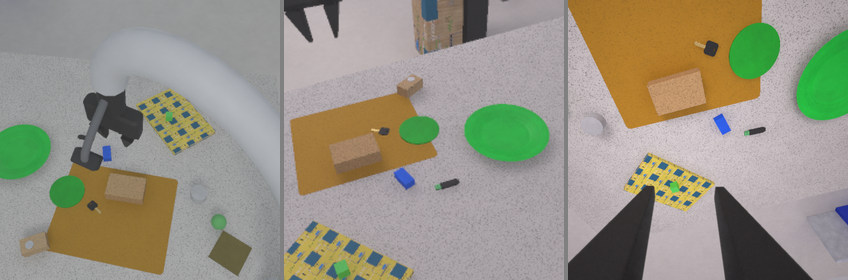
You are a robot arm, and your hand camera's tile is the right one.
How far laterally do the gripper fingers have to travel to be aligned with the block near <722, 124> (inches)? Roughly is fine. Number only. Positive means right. 3
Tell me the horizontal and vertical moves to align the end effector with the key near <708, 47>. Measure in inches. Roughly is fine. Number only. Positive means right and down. (2, -3)
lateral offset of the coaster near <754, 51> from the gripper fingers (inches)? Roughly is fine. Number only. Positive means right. 5
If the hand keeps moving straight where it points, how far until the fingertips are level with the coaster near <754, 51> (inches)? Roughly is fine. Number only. 12
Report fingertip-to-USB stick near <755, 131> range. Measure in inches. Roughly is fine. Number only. 15
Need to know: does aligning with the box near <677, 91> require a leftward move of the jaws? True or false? True.
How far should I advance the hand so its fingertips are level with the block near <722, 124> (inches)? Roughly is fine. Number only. 12
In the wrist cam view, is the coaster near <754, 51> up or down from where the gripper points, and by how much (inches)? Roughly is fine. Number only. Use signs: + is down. -3
